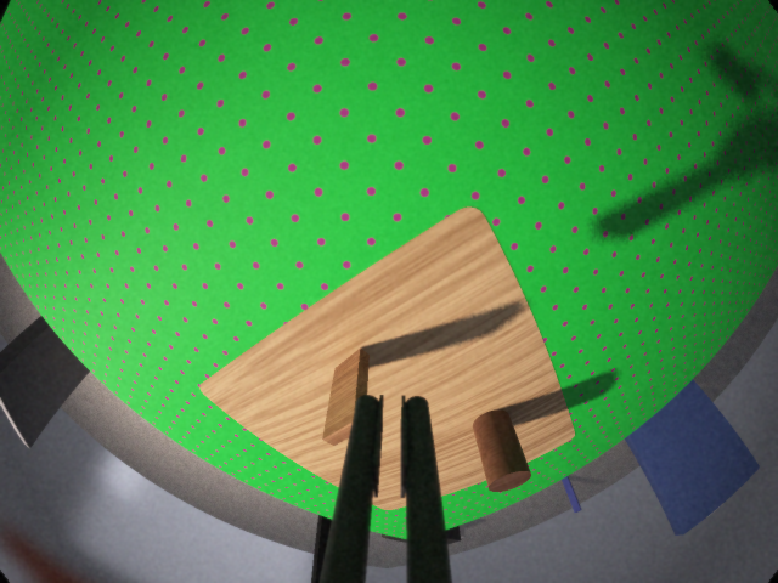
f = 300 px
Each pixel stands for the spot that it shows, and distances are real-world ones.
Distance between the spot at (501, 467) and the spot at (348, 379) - 13.4 centimetres
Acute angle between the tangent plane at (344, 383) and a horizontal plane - 90°
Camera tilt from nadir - 27°
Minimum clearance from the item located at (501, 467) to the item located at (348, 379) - 11.9 centimetres
